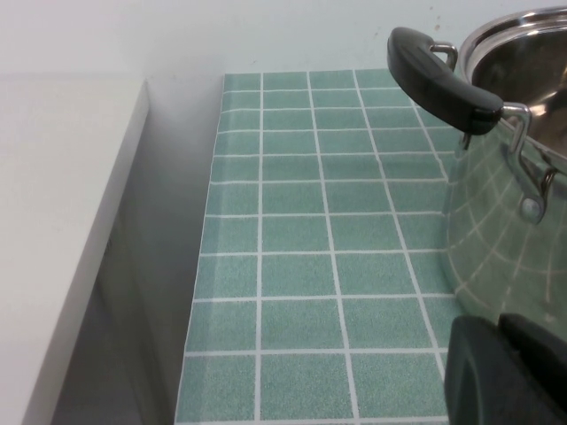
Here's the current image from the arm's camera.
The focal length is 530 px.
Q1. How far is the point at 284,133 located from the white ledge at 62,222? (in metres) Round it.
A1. 0.20 metres.

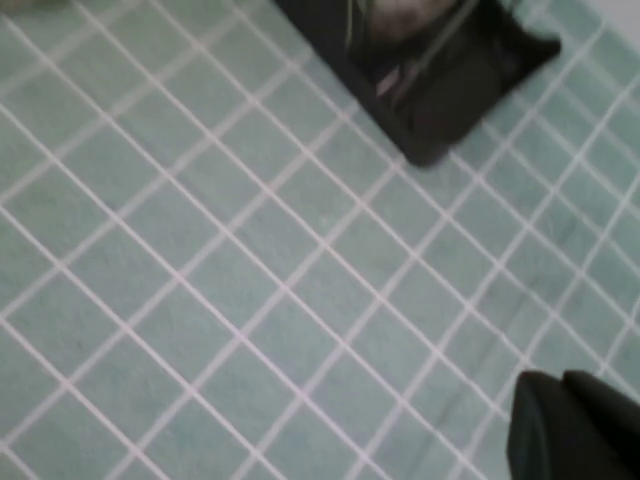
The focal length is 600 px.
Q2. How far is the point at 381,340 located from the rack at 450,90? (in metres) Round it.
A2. 0.20 metres.

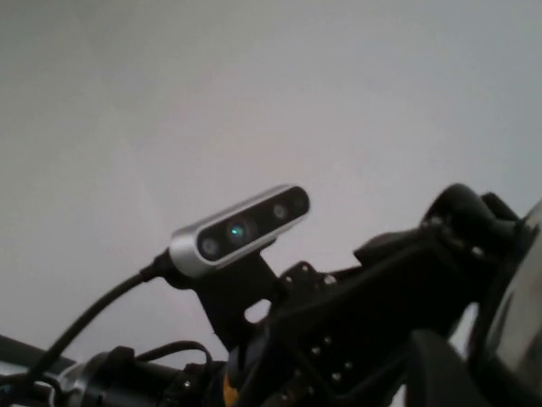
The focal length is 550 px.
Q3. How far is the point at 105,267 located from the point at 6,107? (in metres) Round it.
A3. 0.32 metres.

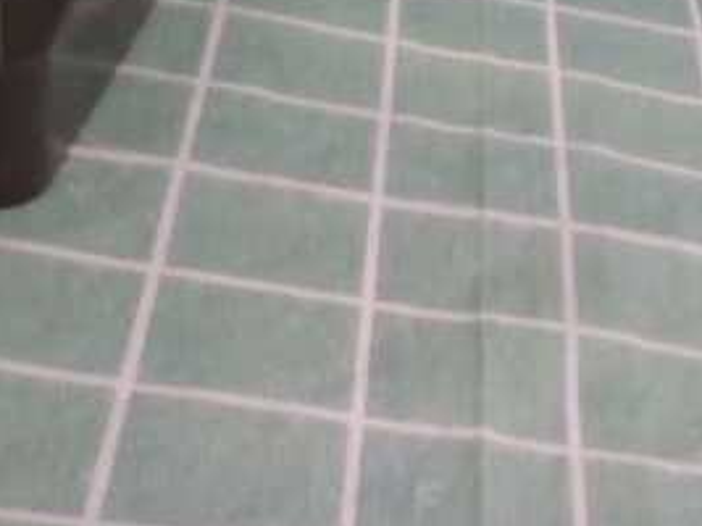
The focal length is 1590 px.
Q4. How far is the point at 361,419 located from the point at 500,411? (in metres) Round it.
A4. 0.03 metres.

